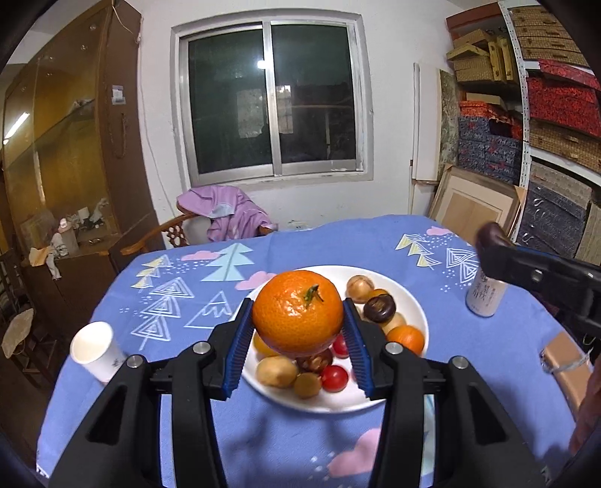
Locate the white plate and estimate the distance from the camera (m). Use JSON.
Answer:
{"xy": [409, 300], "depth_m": 0.301}

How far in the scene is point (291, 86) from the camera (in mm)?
1160

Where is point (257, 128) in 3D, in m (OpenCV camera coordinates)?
(-0.240, -0.730, 1.276)

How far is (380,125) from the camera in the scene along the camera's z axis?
120.6 cm

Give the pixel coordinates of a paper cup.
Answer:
(96, 351)

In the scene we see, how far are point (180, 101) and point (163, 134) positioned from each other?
244mm

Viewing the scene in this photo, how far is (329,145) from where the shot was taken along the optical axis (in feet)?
4.493

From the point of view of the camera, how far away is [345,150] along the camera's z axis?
139.2 centimetres

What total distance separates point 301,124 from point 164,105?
85.0cm

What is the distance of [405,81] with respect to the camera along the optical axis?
3.447 feet

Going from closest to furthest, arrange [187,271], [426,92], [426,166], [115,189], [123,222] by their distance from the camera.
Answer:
[187,271]
[115,189]
[123,222]
[426,92]
[426,166]

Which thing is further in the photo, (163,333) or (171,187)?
(171,187)

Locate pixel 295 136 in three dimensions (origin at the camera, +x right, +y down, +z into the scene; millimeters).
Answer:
(-12, -685, 1315)

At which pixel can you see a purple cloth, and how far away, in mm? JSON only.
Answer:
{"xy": [225, 214], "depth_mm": 1021}

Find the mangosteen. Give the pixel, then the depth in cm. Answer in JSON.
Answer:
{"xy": [488, 235], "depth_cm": 10.1}

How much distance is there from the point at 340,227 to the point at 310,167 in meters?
0.925

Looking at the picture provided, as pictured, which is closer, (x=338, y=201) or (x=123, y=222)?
(x=123, y=222)

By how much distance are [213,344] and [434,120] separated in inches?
65.39

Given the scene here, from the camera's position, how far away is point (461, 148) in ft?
3.893

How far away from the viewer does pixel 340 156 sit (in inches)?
55.50

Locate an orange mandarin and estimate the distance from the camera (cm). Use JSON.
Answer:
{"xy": [298, 311], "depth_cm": 9.9}

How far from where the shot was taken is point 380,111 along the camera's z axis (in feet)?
3.810
